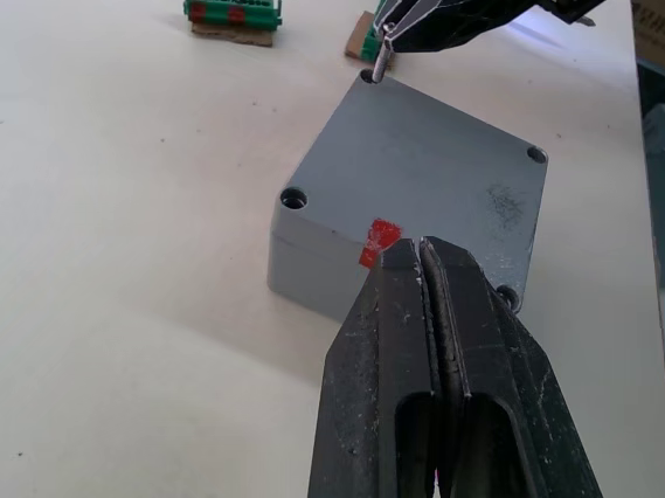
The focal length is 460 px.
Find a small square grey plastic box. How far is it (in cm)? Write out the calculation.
Position in the image: (401, 165)
Edge pixels: (287, 184), (533, 231)
Size in the image = sqrt((533 - 287)^2 + (231 - 184)^2) = 250 px
True size ≈ 7.8 cm
Distance from the camera = focal length * true size / size in the image = 460 * 7.8 / 250 = 14.4 cm
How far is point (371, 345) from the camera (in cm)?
6.5
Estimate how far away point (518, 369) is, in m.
0.063
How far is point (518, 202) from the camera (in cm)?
15.2
